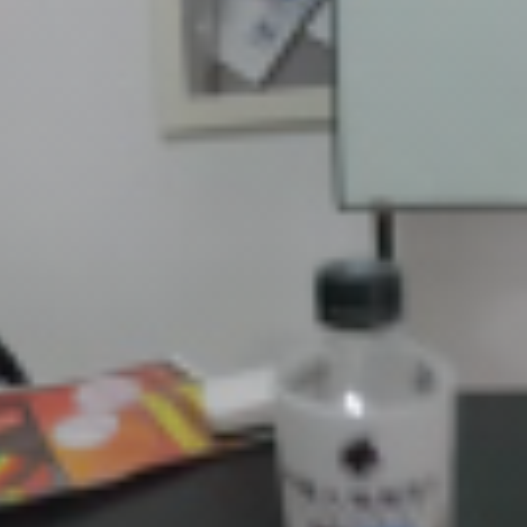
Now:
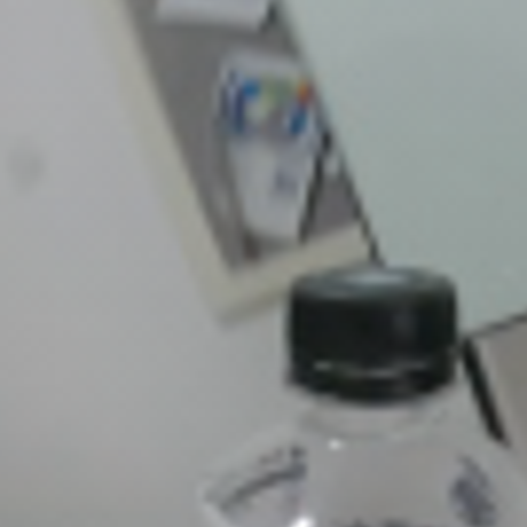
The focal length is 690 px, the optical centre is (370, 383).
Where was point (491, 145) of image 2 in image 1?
[469, 57]
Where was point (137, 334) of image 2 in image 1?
[83, 131]
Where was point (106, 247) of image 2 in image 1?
[80, 44]
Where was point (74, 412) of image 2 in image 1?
[1, 190]
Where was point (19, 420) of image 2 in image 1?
out of view
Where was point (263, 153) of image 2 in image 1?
out of view
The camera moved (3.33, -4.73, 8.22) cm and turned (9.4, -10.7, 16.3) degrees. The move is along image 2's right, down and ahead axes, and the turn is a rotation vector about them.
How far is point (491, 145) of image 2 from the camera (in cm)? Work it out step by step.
In image 1: (469, 57)
Lens distortion: too large to triangulate
Depth ≈ 70.1 cm
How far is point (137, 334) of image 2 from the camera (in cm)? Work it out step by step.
In image 1: (83, 131)
Lens distortion: too large to triangulate
Depth ≈ 126.7 cm
